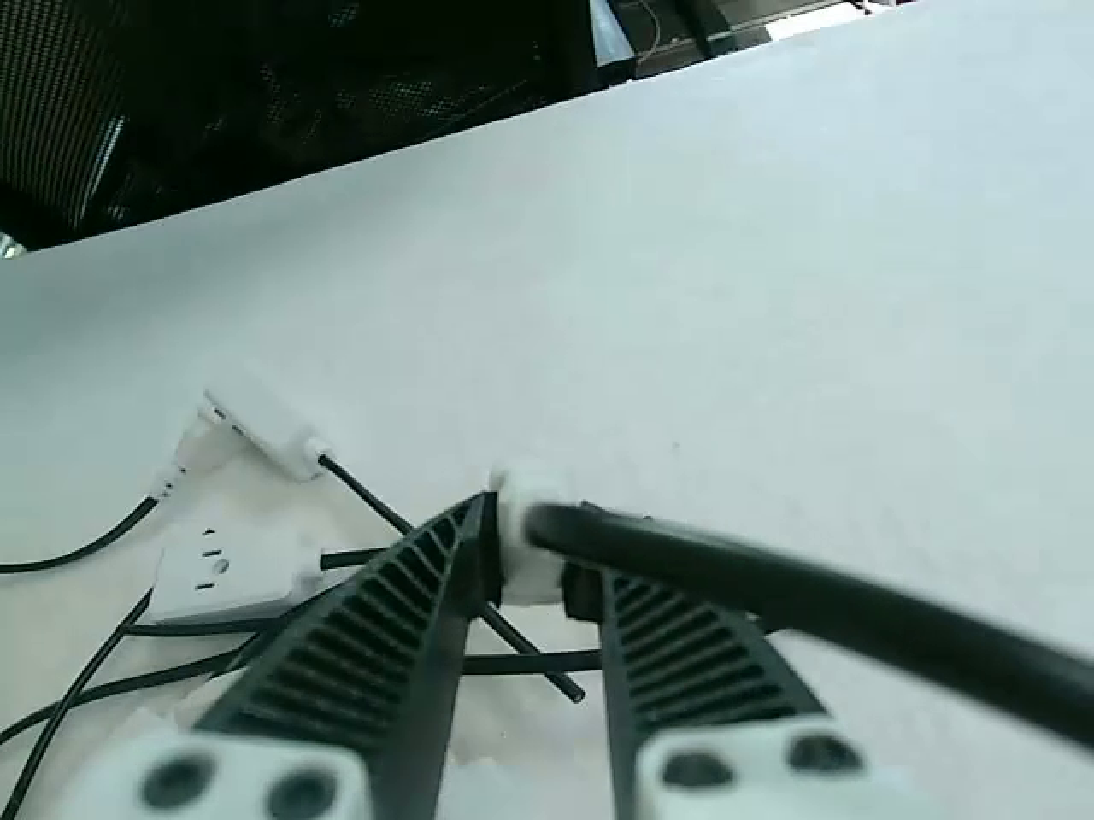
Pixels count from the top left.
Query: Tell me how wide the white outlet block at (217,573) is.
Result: Something like 0.032 m.
